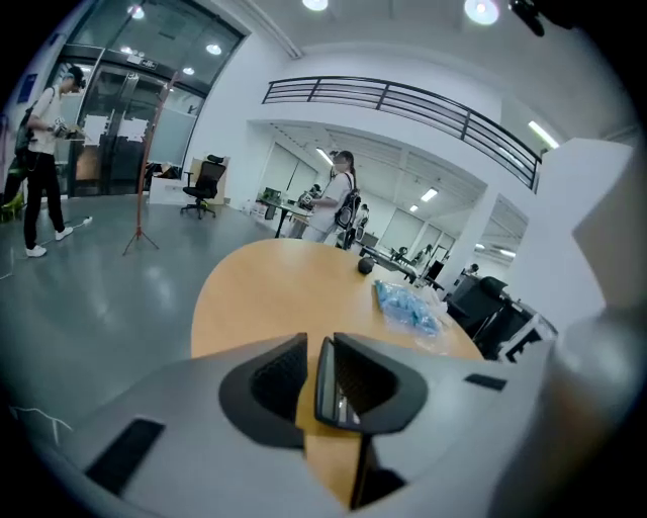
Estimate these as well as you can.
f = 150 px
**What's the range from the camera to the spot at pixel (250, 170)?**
390.7cm.

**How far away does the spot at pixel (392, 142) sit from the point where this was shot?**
194.0cm.

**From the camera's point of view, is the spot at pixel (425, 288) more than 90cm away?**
No.

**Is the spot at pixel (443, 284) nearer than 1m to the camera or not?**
No.

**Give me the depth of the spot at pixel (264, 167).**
422.2cm.

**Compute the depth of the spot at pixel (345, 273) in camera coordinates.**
59.7cm.

